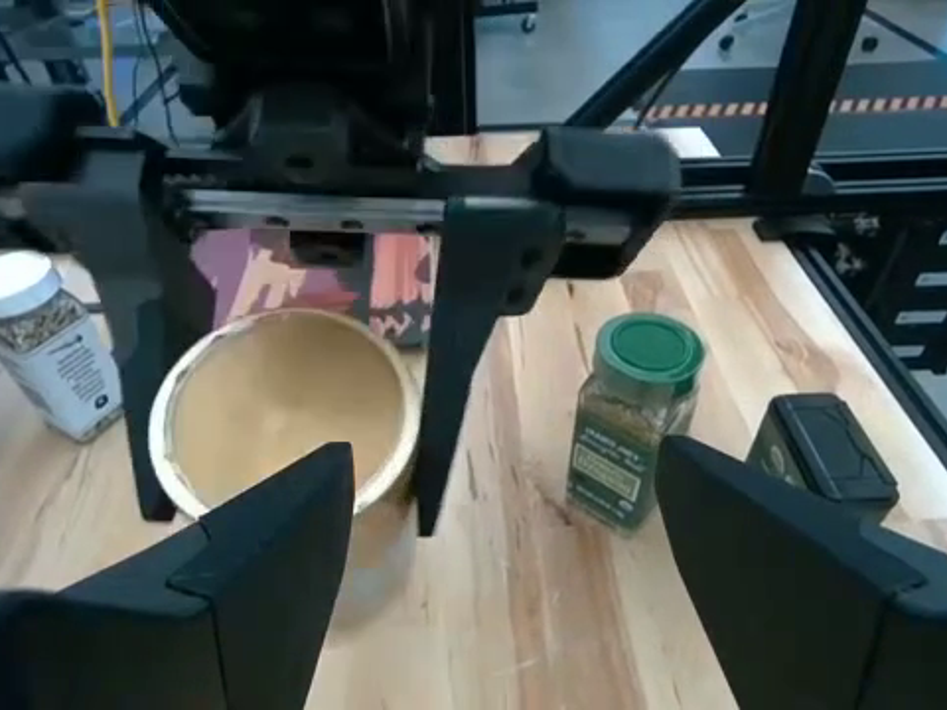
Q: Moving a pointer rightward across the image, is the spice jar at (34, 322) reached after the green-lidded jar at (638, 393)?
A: no
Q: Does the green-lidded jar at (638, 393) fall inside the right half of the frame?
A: yes
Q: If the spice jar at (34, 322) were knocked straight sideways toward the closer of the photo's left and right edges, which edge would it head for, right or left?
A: left
